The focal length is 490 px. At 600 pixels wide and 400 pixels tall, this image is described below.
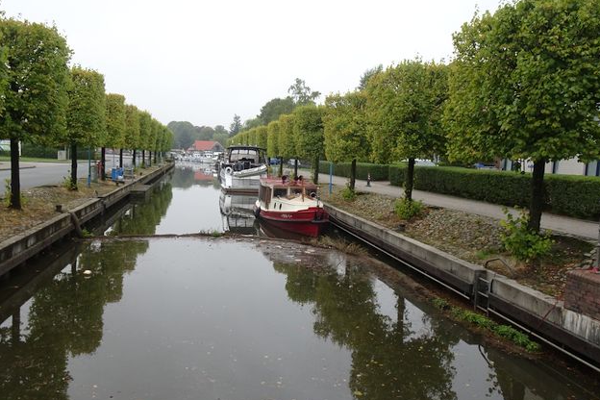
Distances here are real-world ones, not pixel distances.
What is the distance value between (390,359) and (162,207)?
21779 mm

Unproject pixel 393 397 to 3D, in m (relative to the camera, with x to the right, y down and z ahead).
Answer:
(1.24, 2.62, 6.44)

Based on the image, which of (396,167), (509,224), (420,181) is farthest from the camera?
(396,167)

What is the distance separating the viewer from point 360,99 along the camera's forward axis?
24.6 meters

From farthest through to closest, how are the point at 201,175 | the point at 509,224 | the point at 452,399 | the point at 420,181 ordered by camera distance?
the point at 201,175
the point at 420,181
the point at 509,224
the point at 452,399

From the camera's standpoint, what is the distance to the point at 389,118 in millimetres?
16089

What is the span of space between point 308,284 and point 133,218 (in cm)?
1352

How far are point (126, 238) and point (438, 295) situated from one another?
406 inches

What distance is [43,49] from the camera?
14290 mm

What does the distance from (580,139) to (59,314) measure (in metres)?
10.3

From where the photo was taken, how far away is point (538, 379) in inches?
286

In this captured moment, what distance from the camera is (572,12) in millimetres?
9012

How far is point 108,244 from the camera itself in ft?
51.0

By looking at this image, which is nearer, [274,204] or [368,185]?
[274,204]

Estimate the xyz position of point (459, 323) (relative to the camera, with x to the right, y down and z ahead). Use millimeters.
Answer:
(3127, 2433, 9629)

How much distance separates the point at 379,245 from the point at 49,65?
11850mm

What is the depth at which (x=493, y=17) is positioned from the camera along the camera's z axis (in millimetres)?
10028

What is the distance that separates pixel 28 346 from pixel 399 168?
25.4m

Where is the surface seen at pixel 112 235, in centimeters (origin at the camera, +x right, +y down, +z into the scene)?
(-712, 134, 1821)

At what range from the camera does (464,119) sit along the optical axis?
10.6 metres

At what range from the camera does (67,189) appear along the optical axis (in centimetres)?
2155

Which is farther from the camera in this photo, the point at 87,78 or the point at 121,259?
the point at 87,78

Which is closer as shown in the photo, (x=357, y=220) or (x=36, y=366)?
(x=36, y=366)
